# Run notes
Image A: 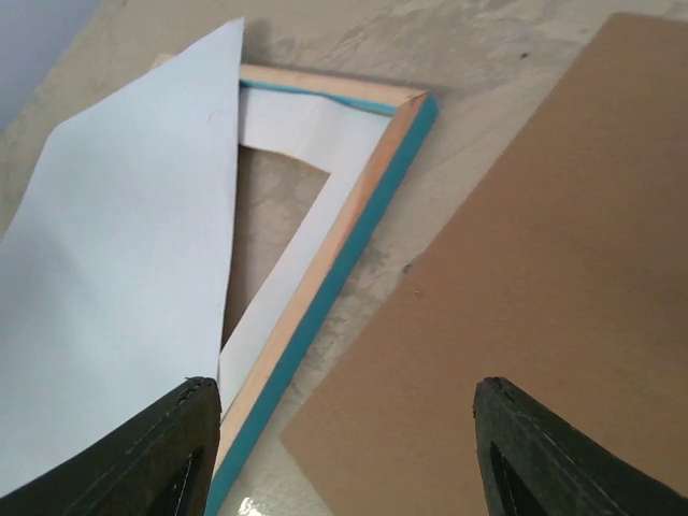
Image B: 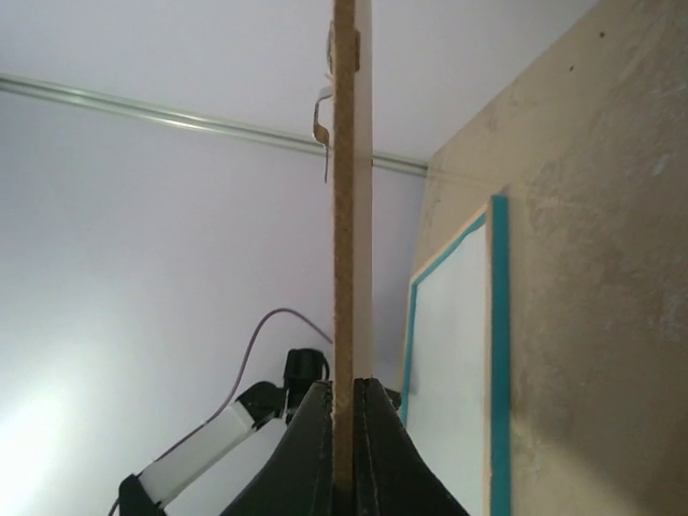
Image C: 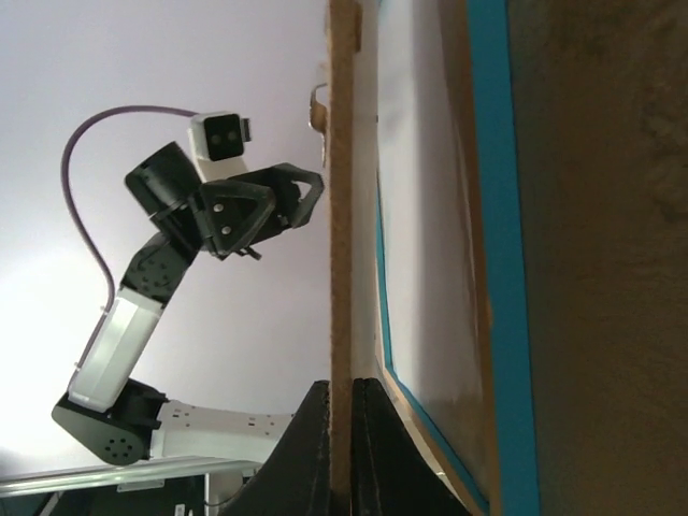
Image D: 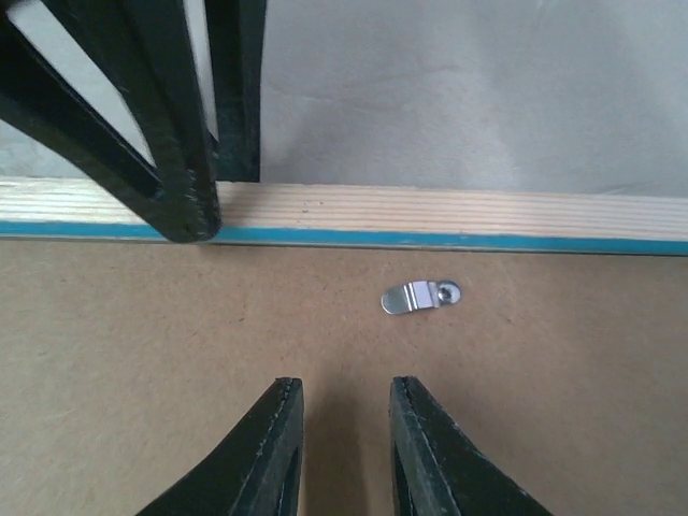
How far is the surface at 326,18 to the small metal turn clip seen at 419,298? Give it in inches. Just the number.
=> 5.0
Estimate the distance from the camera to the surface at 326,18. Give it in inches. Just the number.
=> 6.9
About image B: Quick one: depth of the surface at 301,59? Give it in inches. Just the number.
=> 23.3
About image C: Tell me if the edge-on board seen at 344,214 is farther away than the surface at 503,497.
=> No
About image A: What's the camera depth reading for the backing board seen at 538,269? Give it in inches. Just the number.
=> 8.1
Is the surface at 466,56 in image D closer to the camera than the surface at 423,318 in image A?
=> Yes
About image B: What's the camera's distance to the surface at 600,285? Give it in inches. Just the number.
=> 12.8
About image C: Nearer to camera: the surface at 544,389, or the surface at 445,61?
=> surface at 544,389
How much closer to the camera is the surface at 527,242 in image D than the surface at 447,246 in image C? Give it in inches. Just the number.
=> 7.1
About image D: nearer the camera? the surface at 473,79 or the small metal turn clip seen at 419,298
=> small metal turn clip seen at 419,298
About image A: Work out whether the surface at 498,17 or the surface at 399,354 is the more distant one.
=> surface at 498,17
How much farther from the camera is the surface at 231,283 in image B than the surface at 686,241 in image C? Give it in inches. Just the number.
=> 30.8
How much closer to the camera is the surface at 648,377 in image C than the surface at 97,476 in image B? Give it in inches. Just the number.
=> 27.8
